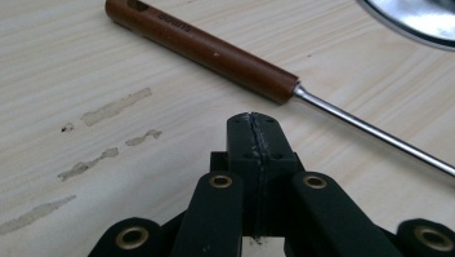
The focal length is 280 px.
**Question:** What's the grasp width for the brown wooden handle seen at (192, 43)?
**Answer:** The brown wooden handle seen at (192, 43) has a width of 1.6 cm.

**Question:** Along whichever side is longest, how long is the brown wooden handle seen at (192, 43)?
**Answer:** The span of the brown wooden handle seen at (192, 43) along its longest direction is 12.5 cm.

**Question:** Estimate the distance from the camera to the brown wooden handle seen at (192, 43).
**Answer:** The camera is separated from the brown wooden handle seen at (192, 43) by 16.2 cm.

